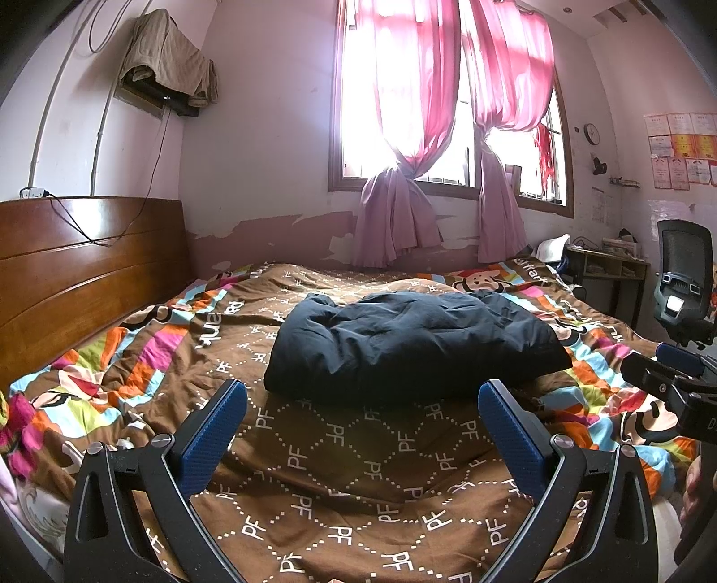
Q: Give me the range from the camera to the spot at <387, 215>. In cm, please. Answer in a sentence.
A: The range from the camera to the spot at <387, 215> is 136.5 cm.
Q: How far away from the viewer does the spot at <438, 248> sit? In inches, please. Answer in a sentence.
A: The distance between the lens and the spot at <438, 248> is 59.3 in.
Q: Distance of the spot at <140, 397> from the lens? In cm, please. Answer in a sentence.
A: The distance from the camera to the spot at <140, 397> is 42.9 cm.
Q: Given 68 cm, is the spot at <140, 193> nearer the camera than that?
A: No
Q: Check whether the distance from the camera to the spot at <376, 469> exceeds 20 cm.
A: Yes
